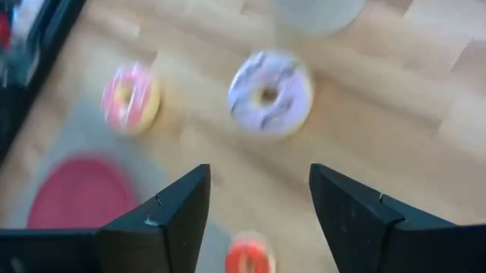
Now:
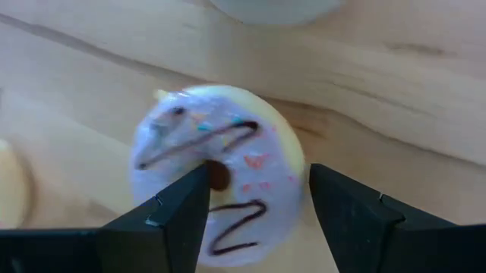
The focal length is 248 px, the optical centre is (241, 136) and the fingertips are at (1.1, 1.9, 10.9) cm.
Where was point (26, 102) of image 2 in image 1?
[172, 59]
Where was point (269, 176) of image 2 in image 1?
[294, 93]
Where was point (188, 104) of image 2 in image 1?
[267, 53]
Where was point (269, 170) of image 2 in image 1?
[295, 91]
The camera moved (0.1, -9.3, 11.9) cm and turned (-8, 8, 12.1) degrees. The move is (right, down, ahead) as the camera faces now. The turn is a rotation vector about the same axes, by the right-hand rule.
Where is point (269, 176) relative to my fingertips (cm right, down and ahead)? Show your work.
Match in image 1: (294, 93)
Lens distortion: small
Without the rotation = (294, 93) rotated by (8, -8, -12.1) degrees = (246, 51)
Parallax in y = 51 - 176 = -125 px
Pixels from centre = 51 - 136 = -85 px
Depth = (focal length · move down - pixels from centre · move ahead) / parallax = (248 · (-9.3) - (-85) · 11.9) / (-125) = (-2306.4 - (-1011.5)) / (-125) = -1294.9 / (-125) = 10.4 cm
Right of the camera = (x - centre x) · depth / focal length = (269 - 241) · 10.4 / 248 = 1.2 cm
Down from the camera = (y - centre y) · depth / focal length = (176 - 136) · 10.4 / 248 = 1.7 cm
From the fingertips = (right, down, depth) - fingertips = (1.2, 1.7, 10.4) - (1.1, 1.9, 10.9) = (0.1, -0.2, -0.5) cm
Would closing now pinch that exact spot? yes
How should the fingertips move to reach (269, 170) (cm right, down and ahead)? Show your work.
Match in image 1: (295, 91)
Lens distortion: small
Without the rotation = (295, 91) rotated by (8, -8, -12.1) degrees = (247, 48)
Parallax in y = 48 - 170 = -122 px
Pixels from centre = 48 - 136 = -88 px
Depth = (focal length · move down - pixels from centre · move ahead) / parallax = (248 · (-9.3) - (-88) · 11.9) / (-122) = (-2306.4 - (-1047.2)) / (-122) = -1259.2 / (-122) = 10.3 cm
Right of the camera = (x - centre x) · depth / focal length = (269 - 241) · 10.3 / 248 = 1.2 cm
Down from the camera = (y - centre y) · depth / focal length = (170 - 136) · 10.3 / 248 = 1.4 cm
From the fingertips = (right, down, depth) - fingertips = (1.2, 1.4, 10.3) - (1.1, 1.9, 10.9) = (0.1, -0.5, -0.6) cm
Would closing now pinch that exact spot? yes
